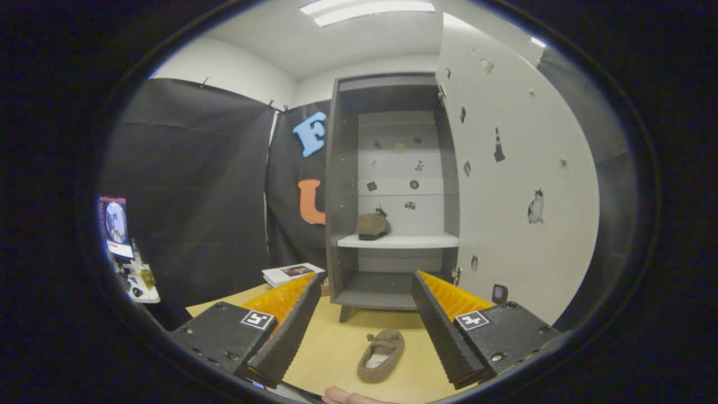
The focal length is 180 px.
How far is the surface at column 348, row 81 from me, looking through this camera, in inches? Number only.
20.2
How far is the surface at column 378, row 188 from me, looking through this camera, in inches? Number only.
28.3
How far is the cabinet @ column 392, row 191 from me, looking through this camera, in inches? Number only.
27.8
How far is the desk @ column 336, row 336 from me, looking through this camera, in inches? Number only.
15.1
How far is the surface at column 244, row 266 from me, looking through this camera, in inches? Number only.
34.1
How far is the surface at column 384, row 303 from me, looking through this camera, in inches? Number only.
16.9
